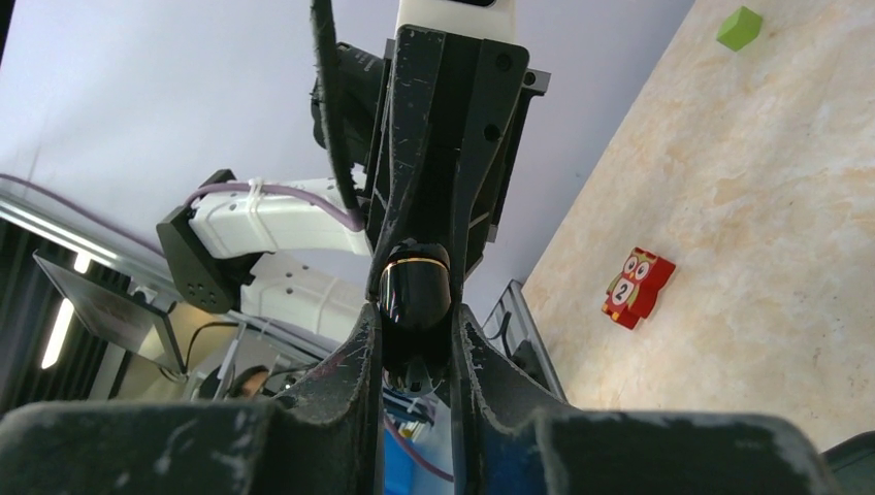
Query: How far should you strafe to line up with the red owl block near 633,289 in centimeters? A rough figure will do.
Result: right by 18 cm
Query: In the approach direction, what's the distance between the fingertips and the red owl block near 633,289 in centimeters? A rough figure will do.
Result: 15 cm
